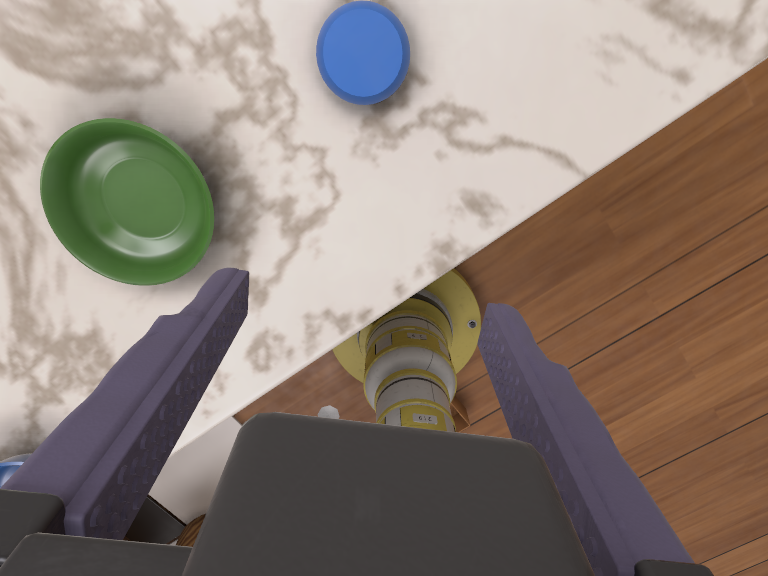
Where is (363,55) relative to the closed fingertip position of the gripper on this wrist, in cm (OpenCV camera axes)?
(-0.5, -13.2, 9.3)

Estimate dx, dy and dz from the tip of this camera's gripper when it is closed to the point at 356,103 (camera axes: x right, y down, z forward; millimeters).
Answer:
(-10, -112, 109)

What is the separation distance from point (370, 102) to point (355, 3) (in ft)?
0.162

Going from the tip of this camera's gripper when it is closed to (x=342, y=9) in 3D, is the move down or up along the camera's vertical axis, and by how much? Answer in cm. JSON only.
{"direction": "up", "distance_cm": 15.4}

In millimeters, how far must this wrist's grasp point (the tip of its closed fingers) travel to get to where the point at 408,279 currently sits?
171

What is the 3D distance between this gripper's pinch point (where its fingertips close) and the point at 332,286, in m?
0.173

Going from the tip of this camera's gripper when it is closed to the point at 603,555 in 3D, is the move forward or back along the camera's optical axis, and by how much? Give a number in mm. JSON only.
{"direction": "back", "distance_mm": 88}

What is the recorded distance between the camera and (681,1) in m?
0.272

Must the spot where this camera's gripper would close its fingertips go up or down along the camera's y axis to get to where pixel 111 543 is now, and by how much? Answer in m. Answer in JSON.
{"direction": "down", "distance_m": 0.023}

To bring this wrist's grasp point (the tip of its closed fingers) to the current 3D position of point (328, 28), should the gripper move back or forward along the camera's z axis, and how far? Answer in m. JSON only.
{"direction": "forward", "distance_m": 0.089}

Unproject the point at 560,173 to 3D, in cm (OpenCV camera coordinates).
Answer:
(11.2, -7.3, 31.0)

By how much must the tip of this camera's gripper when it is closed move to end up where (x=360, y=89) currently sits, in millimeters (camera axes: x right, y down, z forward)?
(-7, -117, 100)

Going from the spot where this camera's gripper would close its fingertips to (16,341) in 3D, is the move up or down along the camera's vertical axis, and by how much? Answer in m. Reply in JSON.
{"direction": "down", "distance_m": 0.032}

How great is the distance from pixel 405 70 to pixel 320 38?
49 mm

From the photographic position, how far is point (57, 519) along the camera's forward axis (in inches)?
2.71

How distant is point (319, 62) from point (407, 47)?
1.92 inches

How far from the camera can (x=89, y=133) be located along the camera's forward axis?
0.900 feet

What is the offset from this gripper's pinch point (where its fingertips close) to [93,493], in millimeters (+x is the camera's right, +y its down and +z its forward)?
(-39, 25, -94)

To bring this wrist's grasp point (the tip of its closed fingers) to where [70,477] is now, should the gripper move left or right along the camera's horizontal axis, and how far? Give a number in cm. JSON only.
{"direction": "left", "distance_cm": 4.3}

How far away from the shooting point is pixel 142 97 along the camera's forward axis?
289mm
